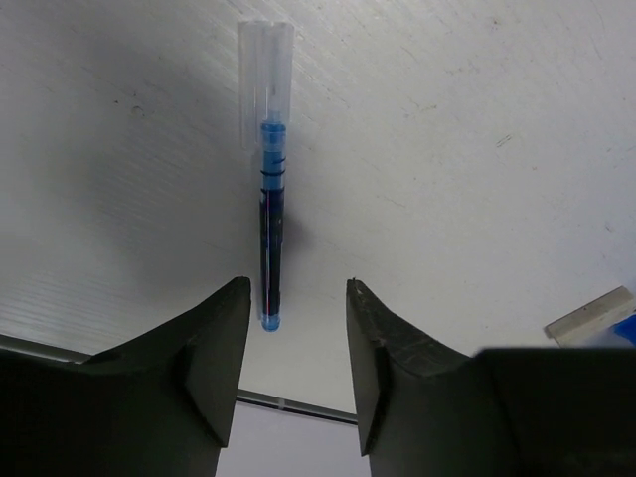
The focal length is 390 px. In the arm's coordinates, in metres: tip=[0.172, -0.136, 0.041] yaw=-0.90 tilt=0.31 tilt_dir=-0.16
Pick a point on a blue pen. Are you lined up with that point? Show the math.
Blue pen: at (265, 42)
Where the gripper would land: (284, 243)
Gap right in the picture ≈ -0.001 m
Gap up in the picture ≈ 0.080 m
Picture right, in the arm's axes = (cos(yaw), sin(yaw)) = (cos(-0.90), sin(-0.90)) = (0.622, -0.783)
Picture up, in the arm's axes = (-sin(yaw), cos(yaw)) = (0.783, 0.622)
Move = gap right · picture right + gap up · picture up = -0.001 · (0.622, -0.783) + 0.080 · (0.783, 0.622) = (0.062, 0.051) m
Goal = tip + move = (0.172, -0.136) + (0.062, 0.051) = (0.234, -0.085) m
Length of the move = √(0.062² + 0.051²) = 0.080 m
Lined up (within 0.02 m)? 0.080 ≥ 0.02, so no
